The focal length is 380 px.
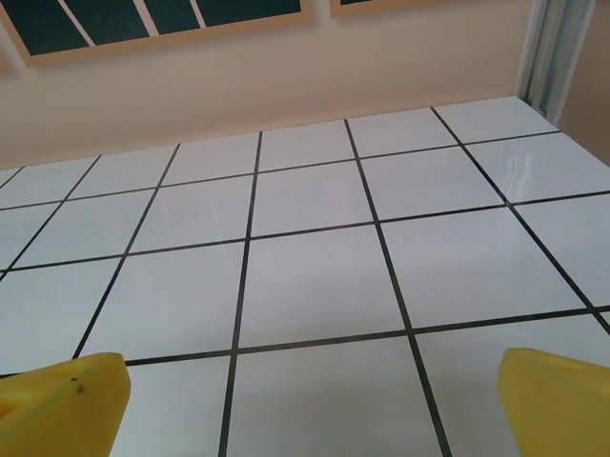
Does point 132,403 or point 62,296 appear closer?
point 132,403

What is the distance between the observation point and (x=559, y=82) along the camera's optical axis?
1.369 ft

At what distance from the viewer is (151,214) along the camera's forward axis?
0.338 m

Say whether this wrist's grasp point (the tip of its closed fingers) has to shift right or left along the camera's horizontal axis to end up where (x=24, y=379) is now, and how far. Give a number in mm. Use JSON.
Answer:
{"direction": "left", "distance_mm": 60}

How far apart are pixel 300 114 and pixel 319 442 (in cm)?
38.4

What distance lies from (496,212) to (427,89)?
23.8 centimetres

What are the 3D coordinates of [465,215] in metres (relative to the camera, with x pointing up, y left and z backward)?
(0.013, -0.120, -0.281)

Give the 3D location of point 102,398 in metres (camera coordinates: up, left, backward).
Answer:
(-0.037, 0.045, -0.084)

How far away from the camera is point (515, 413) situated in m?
0.087

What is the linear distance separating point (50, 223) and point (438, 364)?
353 millimetres

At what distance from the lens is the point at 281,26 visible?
16.20 inches

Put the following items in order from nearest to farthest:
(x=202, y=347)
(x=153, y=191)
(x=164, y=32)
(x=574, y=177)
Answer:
1. (x=202, y=347)
2. (x=574, y=177)
3. (x=153, y=191)
4. (x=164, y=32)

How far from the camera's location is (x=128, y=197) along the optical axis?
0.366 m

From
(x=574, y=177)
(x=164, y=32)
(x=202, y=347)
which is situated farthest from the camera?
(x=164, y=32)

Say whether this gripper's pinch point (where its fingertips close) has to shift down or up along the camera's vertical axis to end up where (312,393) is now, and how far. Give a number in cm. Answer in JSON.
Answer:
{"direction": "down", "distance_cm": 4.7}

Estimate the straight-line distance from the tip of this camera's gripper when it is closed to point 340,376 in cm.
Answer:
11.1

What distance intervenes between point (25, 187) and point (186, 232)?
0.243 m

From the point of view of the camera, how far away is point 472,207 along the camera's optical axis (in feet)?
0.943

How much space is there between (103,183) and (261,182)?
0.179 meters

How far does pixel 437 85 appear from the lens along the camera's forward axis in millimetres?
453

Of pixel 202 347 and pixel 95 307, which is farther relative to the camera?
pixel 95 307

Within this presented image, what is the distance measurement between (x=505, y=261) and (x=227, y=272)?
18.6 cm

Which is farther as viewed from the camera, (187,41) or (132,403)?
(187,41)

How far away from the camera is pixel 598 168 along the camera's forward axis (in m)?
0.303

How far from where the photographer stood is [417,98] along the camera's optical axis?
1.514 ft

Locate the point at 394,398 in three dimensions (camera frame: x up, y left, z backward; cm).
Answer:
(-8.1, -4.4, -18.3)

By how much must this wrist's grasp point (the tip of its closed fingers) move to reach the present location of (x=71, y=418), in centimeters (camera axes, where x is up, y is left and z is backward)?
(-0.2, 4.8, 2.0)
